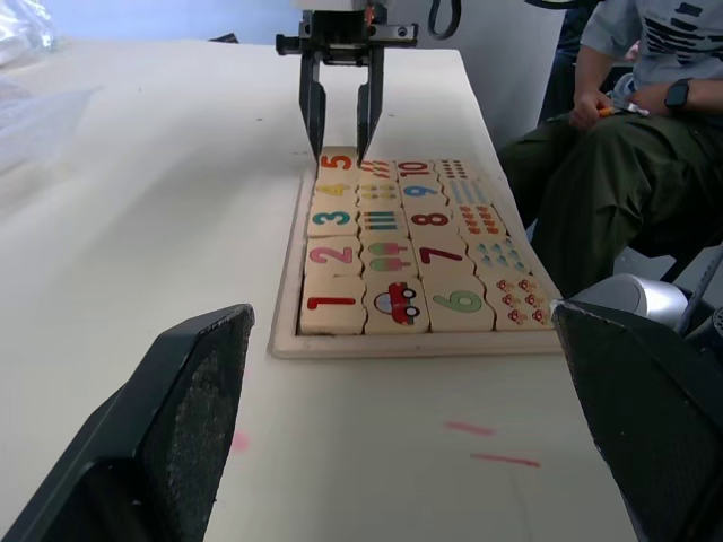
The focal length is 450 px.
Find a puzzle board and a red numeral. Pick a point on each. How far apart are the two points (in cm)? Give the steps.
Puzzle board: pixel (404, 265), depth ≈ 22.2 cm
Red numeral: pixel (425, 253), depth ≈ 23.0 cm
Offset across the image ≈ 1.3 cm
Depth offset = 23.0 - 22.2 = 0.8 cm
Total distance = √(offset across the image² + depth offset²) = √(1.3² + 0.8²) = 1.5 cm
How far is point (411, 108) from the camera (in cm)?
45.0
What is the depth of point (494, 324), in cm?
19.1
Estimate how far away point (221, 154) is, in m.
0.350
